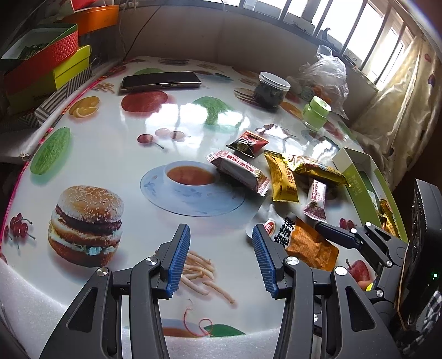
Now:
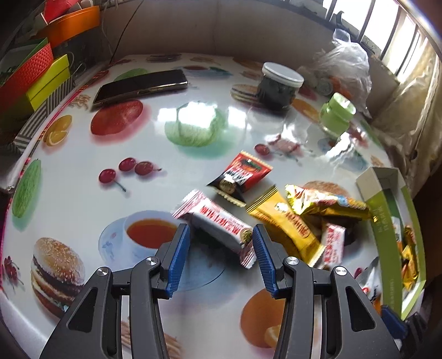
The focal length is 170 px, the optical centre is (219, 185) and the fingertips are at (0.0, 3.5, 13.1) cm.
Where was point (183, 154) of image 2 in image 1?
[205, 129]
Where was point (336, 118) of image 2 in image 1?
[315, 115]
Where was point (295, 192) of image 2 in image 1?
[288, 157]
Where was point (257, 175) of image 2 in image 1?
[260, 143]
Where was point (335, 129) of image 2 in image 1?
[314, 124]
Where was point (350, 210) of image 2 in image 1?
[328, 174]
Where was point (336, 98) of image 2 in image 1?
[316, 100]
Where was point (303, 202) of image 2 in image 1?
[294, 163]
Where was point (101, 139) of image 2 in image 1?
[134, 114]
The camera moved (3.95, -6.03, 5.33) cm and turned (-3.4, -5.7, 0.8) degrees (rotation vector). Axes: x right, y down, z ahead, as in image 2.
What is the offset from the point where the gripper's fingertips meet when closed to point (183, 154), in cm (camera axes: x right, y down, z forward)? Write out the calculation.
Same point in image 1: (205, 129)
Lens distortion: small
Without the rotation = (205, 129) rotated by (3.4, 5.7, -0.8) degrees = (221, 118)
Parallax in x = 221 - 183 = 38 px
Pixels from centre = 221 - 219 = 2 px
Depth = (focal length · move right - pixels from centre · move ahead) / parallax = (170 · 3.95 - 2 · 5.33) / 38 = (671.5 - 10.66) / 38 = 660.84 / 38 = 17.4 cm
Right of the camera ≈ -3.8 cm
Down from the camera ≈ -3.3 cm
Offset = (right, down, depth) - fingertips = (-3.8, -3.3, 17.4) - (0.0, 3.5, 13.1) = (-3.8, -6.8, 4.3) cm
Would closing now pinch that exact spot? no
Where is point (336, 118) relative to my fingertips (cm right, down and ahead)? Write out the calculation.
Same point in image 1: (315, 115)
Lens distortion: too large to triangulate
Estimated depth ≈ 20.9 cm
Right of the camera ≈ 18.7 cm
Down from the camera ≈ -10.7 cm
Offset = (right, down, depth) - fingertips = (18.7, -10.7, 20.9) - (0.0, 3.5, 13.1) = (18.7, -14.2, 7.8) cm
Would closing now pinch that exact spot? no
